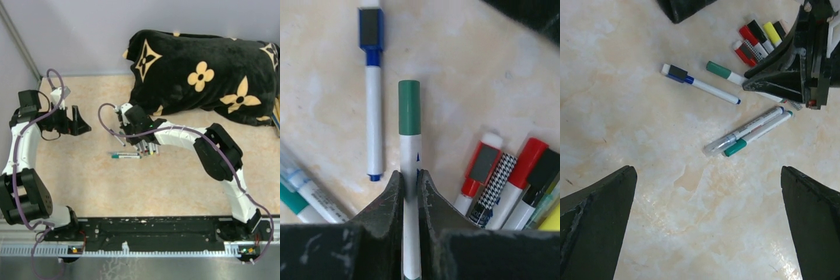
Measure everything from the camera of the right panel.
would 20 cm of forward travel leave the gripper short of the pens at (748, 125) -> no
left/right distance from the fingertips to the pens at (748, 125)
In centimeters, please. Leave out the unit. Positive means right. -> +5.6
